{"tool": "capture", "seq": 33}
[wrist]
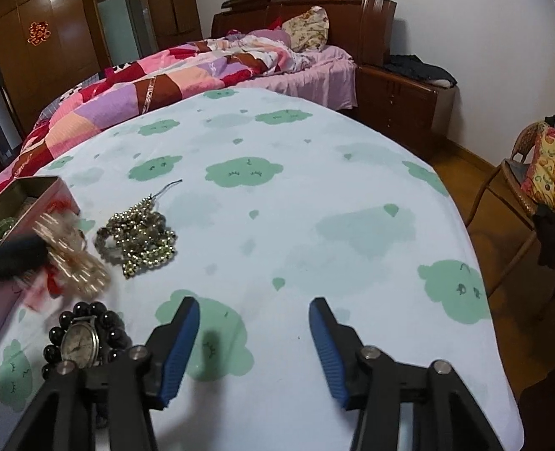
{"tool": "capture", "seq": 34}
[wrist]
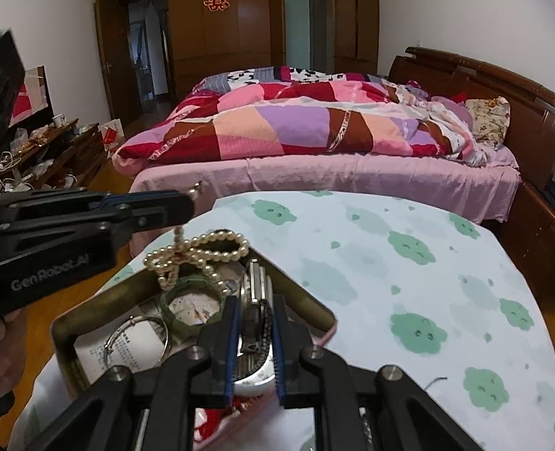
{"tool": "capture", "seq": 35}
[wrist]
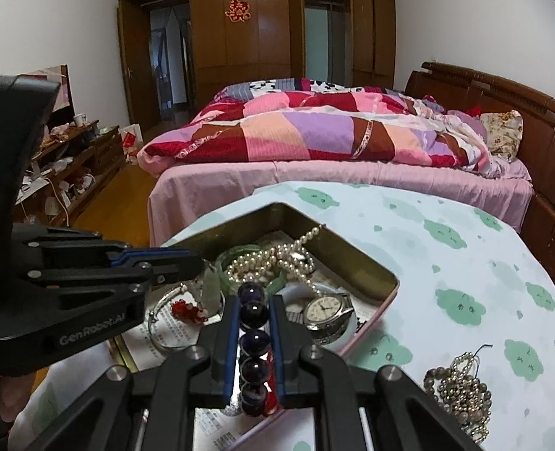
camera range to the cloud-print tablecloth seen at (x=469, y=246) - 277 millimeters
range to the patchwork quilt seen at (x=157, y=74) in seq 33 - 909 millimeters
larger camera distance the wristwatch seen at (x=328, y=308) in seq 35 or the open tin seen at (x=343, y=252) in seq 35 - the open tin
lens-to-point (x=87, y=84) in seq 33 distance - 1328 millimeters
